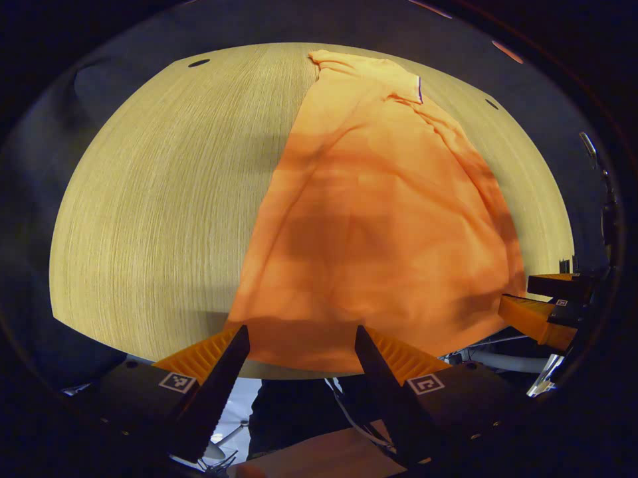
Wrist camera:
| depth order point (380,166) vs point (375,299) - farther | point (380,166) |
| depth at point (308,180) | 0.18 metres |
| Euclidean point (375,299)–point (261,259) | 0.10 metres |
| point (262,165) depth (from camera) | 0.17 metres |
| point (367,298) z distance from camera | 0.16 metres |
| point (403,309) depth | 0.16 metres |
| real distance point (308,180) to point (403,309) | 0.15 metres |
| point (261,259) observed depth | 0.16 metres |
